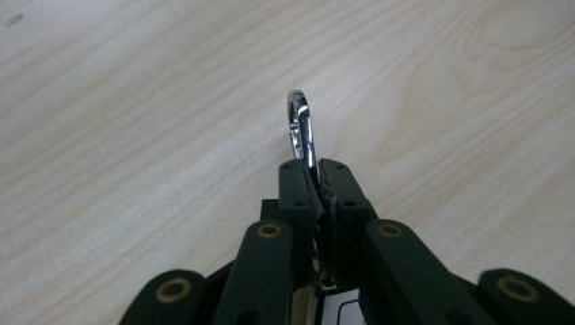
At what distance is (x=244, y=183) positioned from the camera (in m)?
0.13

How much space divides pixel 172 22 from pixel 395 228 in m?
0.14

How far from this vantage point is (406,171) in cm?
13.3

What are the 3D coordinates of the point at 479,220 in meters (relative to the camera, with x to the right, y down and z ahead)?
(0.085, 0.025, 0.129)

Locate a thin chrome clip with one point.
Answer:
(300, 127)

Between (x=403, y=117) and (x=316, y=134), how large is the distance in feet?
0.14

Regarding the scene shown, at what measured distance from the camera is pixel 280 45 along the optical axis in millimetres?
144

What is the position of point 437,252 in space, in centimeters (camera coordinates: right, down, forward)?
(6.4, 3.9, 12.5)

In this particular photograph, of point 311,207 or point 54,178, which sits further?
point 54,178

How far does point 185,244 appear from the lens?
0.12 meters

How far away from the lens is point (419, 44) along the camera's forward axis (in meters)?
0.15

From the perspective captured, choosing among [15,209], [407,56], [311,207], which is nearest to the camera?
[311,207]

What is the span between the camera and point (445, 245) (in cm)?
12.6

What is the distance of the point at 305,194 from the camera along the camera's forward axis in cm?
8.3

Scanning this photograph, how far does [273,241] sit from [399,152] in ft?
0.29

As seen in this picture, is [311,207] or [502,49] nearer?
[311,207]

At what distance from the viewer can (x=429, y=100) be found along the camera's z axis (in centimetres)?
14.2

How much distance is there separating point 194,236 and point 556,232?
0.520ft
